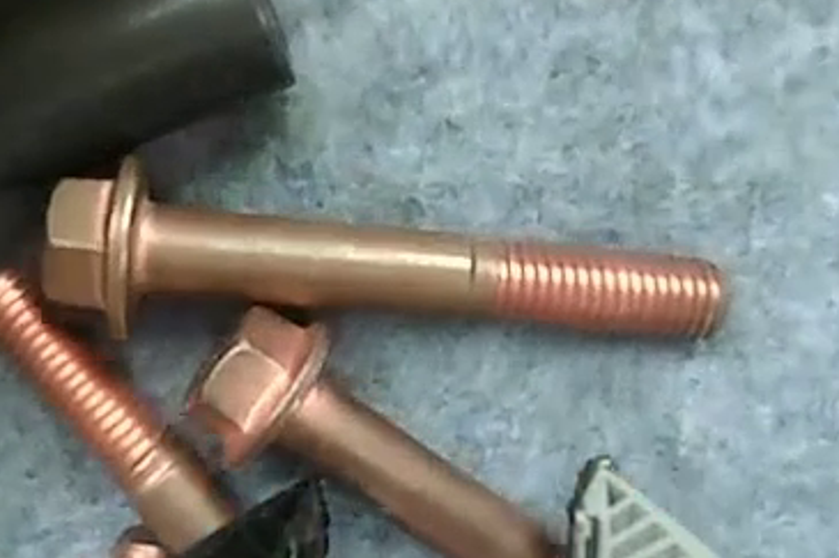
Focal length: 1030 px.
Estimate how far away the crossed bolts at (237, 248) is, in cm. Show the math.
True size ≈ 6.0 cm
Edges: (44, 249), (596, 247)
Size in pixels = √((596 - 44)² + (249 - 247)²) = 552 px
Distance from the camera = focal length × true size / size in pixels = 1030 × 6.0 / 552 = 11.2 cm
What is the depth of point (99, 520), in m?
0.129
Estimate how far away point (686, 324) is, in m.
0.118
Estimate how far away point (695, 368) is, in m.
0.124
